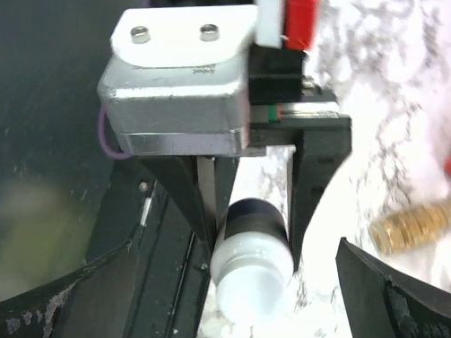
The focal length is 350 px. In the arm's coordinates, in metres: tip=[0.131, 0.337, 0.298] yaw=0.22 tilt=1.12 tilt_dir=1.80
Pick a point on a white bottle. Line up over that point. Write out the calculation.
White bottle: pixel (251, 262)
Going straight down, the gripper lands at: (241, 260)
Offset right in the image ≈ 0.005 m
Offset up in the image ≈ -0.001 m
Image right, in the arm's axes = (cos(yaw), sin(yaw)) = (cos(0.22), sin(0.22)) = (0.976, 0.218)
Image up, in the arm's axes = (-sin(yaw), cos(yaw)) = (-0.218, 0.976)
Move = offset right × image right + offset up × image up = 0.005 × (0.976, 0.218) + (-0.001) × (-0.218, 0.976) = (0.005, 0.000) m
New position = tip + move = (0.131, 0.337) + (0.005, 0.000) = (0.136, 0.337) m
Length of the move = √(0.005² + 0.000²) = 0.005 m
Lined up before moving (within 0.02 m)? 0.005 < 0.02, so yes
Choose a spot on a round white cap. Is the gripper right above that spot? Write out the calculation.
Round white cap: pixel (251, 290)
Going straight down, the gripper lands at: (241, 260)
Offset right in the image ≈ 0.005 m
Offset up in the image ≈ -0.015 m
Image right, in the arm's axes = (cos(yaw), sin(yaw)) = (cos(0.22), sin(0.22)) = (0.976, 0.218)
Image up, in the arm's axes = (-sin(yaw), cos(yaw)) = (-0.218, 0.976)
Move = offset right × image right + offset up × image up = 0.005 × (0.976, 0.218) + (-0.015) × (-0.218, 0.976) = (0.008, -0.014) m
New position = tip + move = (0.131, 0.337) + (0.008, -0.014) = (0.139, 0.323) m
Length of the move = √(0.008² + (-0.014)²) = 0.016 m
Lined up (within 0.02 m)? 0.016 < 0.02, so yes
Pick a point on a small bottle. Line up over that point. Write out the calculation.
Small bottle: pixel (416, 226)
Going straight down, the gripper lands at: (241, 260)
Offset right in the image ≈ 0.182 m
Offset up in the image ≈ 0.054 m
Image right, in the arm's axes = (cos(yaw), sin(yaw)) = (cos(0.22), sin(0.22)) = (0.976, 0.218)
Image up, in the arm's axes = (-sin(yaw), cos(yaw)) = (-0.218, 0.976)
Move = offset right × image right + offset up × image up = 0.182 × (0.976, 0.218) + 0.054 × (-0.218, 0.976) = (0.166, 0.092) m
New position = tip + move = (0.131, 0.337) + (0.166, 0.092) = (0.297, 0.429) m
Length of the move = √(0.166² + 0.092²) = 0.190 m
Lined up before moving (within 0.02 m)? 0.190 ≥ 0.02, so no
